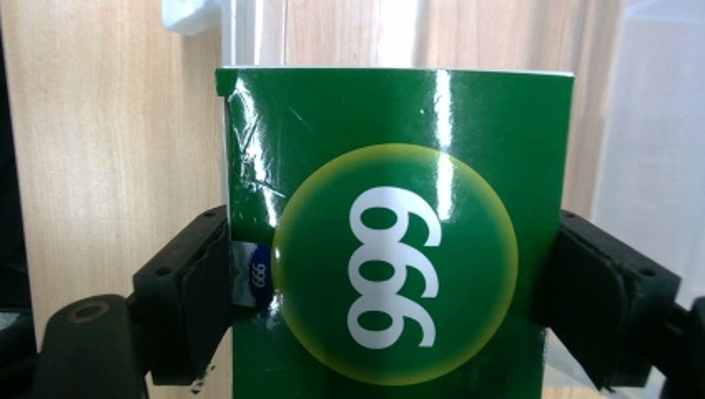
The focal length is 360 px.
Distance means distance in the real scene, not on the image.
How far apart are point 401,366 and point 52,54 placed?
0.237 meters

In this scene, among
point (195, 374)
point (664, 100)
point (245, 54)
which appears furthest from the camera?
point (664, 100)

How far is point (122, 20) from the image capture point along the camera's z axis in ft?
0.638

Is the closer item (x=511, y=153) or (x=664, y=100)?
(x=511, y=153)

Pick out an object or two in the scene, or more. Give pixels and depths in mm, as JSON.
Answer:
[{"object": "box", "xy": [399, 241], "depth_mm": 77}]

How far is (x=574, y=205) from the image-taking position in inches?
9.07

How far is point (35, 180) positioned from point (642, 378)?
0.271 m

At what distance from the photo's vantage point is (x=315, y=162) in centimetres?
7.6

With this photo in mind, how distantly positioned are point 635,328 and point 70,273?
26.2cm

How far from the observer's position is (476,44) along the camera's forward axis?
211mm

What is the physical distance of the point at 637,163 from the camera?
0.756 ft

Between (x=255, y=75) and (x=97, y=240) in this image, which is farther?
(x=97, y=240)

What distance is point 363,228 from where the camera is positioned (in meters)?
0.077

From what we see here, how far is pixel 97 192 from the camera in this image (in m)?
0.205

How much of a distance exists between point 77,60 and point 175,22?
96 millimetres

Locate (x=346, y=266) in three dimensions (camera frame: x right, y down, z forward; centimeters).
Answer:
(-0.1, 1.5, 7.8)

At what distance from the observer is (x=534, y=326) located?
82 millimetres

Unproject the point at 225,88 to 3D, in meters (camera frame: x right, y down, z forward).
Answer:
(-0.026, -0.023, 0.075)
